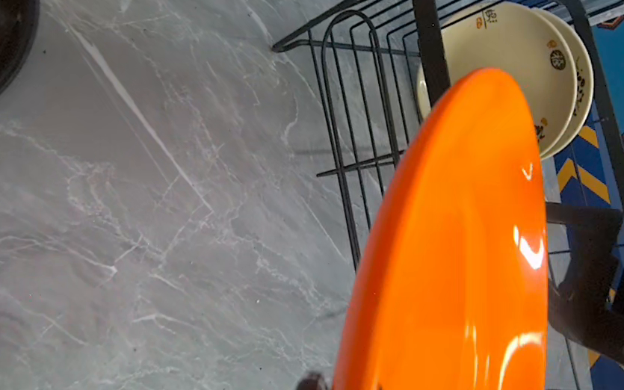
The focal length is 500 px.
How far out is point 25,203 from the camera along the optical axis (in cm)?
26.6

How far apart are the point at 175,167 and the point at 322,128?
13.9 centimetres

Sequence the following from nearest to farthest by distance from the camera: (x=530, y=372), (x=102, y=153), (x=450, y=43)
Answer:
(x=530, y=372)
(x=102, y=153)
(x=450, y=43)

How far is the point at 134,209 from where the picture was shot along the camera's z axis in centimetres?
30.4

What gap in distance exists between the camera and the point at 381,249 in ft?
0.281

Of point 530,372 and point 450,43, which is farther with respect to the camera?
point 450,43

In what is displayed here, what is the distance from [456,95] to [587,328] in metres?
0.197

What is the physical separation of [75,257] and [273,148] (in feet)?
0.499

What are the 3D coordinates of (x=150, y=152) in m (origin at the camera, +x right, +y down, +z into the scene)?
(-0.098, -0.027, 0.314)

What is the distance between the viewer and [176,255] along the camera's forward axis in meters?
0.319

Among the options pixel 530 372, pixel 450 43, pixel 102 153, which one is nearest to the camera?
pixel 530 372

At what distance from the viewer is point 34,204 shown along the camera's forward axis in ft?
0.885

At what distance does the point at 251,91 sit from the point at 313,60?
0.075 meters

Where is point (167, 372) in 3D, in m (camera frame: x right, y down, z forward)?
(-0.081, 0.091, 0.308)

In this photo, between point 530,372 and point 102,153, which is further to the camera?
point 102,153

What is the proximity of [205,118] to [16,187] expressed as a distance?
11.8cm

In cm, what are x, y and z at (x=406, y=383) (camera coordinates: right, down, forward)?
(2.2, 3.9, 12.1)

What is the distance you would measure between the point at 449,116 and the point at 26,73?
25.2cm

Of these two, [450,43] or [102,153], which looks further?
[450,43]

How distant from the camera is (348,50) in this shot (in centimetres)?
45.5

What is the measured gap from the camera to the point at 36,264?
0.879 ft

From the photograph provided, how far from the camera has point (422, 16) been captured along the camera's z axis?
0.897ft

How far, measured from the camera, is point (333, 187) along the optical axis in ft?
1.374
